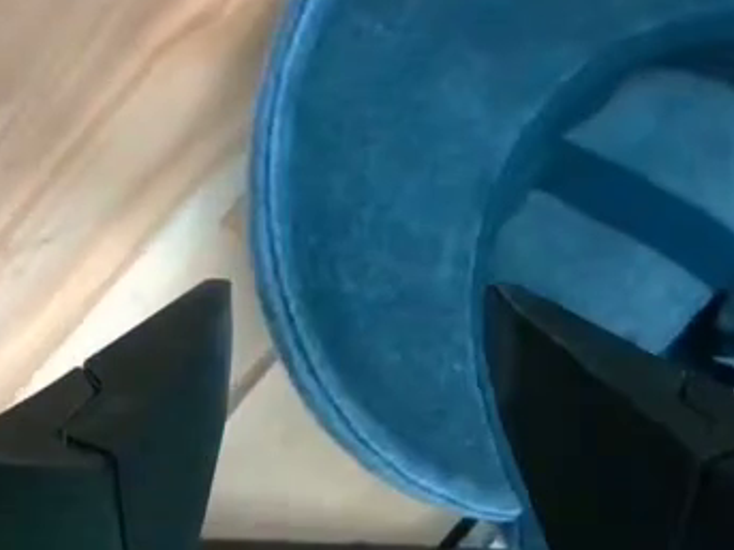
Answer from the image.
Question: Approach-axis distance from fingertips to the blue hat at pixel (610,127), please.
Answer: 8.8 centimetres

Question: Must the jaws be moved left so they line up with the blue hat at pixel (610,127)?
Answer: Nope

